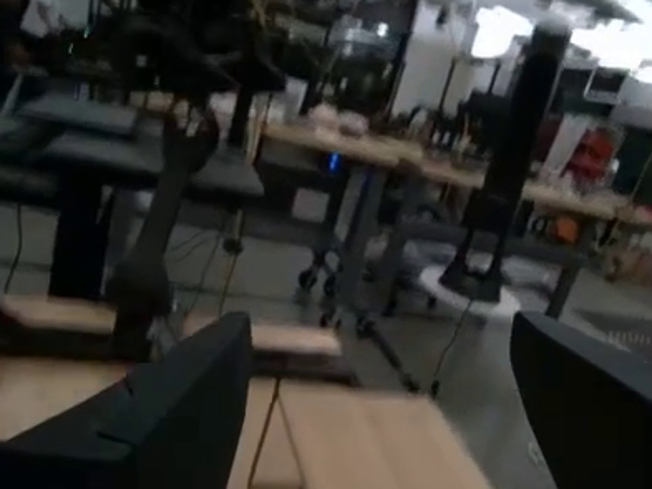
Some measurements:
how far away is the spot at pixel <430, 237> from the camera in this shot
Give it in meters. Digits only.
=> 2.89
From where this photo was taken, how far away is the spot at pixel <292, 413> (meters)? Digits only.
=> 0.58
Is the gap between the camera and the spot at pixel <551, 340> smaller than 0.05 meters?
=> No.
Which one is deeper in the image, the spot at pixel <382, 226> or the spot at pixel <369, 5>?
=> spot at pixel <369, 5>
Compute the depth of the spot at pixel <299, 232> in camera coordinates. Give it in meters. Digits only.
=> 3.14
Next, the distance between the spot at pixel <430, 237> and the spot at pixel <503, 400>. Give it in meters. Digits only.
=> 0.90
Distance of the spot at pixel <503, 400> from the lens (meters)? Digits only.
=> 2.68
